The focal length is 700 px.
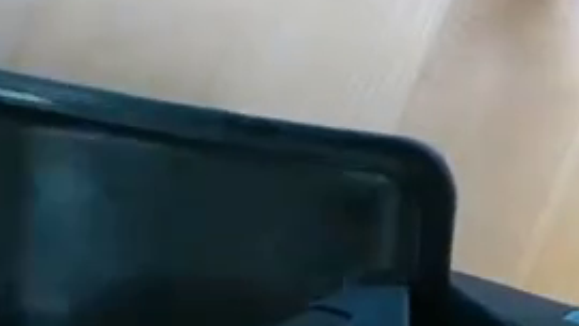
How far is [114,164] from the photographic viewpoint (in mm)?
187

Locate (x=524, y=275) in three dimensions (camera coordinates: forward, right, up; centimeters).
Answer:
(21.5, 7.5, -3.6)

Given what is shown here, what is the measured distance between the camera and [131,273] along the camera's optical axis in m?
0.190

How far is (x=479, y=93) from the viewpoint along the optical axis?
20.2 cm

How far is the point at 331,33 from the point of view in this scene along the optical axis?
0.633 feet

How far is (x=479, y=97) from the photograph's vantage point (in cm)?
20.3

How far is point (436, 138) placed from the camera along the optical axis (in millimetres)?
203

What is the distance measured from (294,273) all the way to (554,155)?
90 mm

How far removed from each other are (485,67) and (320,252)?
7.3cm

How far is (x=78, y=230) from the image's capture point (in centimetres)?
18.9

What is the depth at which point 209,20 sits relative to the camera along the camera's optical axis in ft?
0.614

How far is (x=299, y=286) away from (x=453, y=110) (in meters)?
0.068

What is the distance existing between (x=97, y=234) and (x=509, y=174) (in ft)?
0.397

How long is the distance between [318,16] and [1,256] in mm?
106

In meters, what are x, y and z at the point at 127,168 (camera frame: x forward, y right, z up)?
(0.187, -0.042, -0.002)

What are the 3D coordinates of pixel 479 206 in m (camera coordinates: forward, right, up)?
(0.209, 0.059, -0.013)

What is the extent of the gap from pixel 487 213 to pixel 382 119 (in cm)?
4.5

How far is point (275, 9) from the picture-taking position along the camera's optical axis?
190 mm
